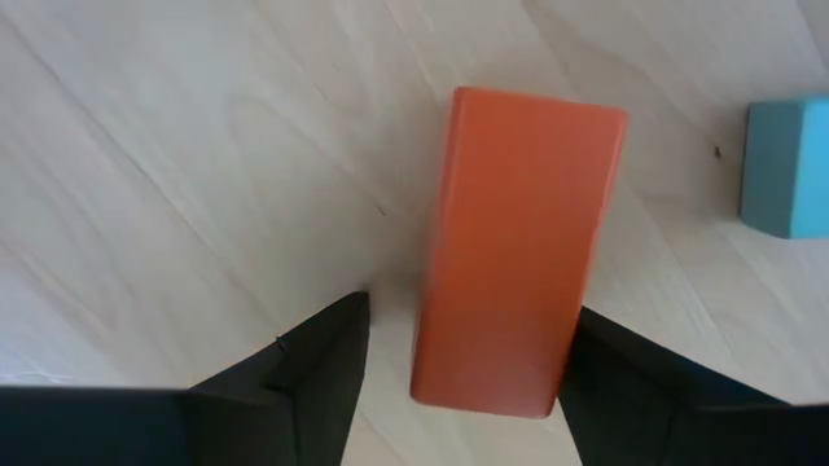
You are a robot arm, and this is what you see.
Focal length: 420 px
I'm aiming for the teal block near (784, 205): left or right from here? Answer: Right
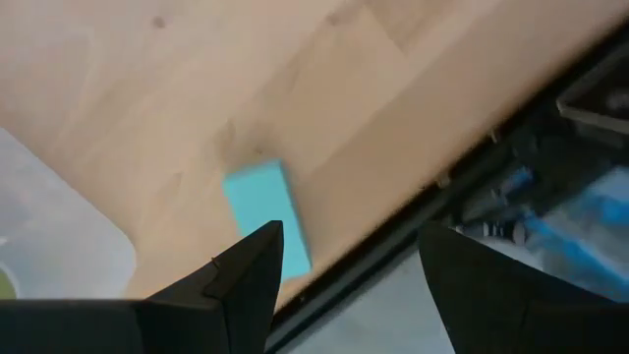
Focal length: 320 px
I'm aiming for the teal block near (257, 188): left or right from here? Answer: Left
